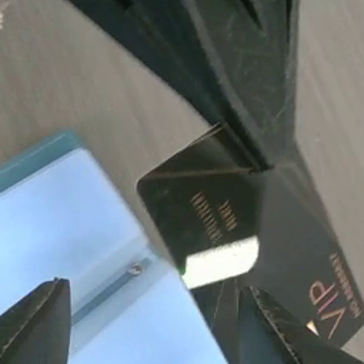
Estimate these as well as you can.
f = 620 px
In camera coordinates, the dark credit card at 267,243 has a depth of 17.7 centimetres.
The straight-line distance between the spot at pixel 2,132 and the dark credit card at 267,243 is 17.6 centimetres.
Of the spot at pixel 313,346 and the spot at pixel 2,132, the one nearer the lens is the spot at pixel 313,346.
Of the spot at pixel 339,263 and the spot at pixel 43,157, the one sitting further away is the spot at pixel 43,157.
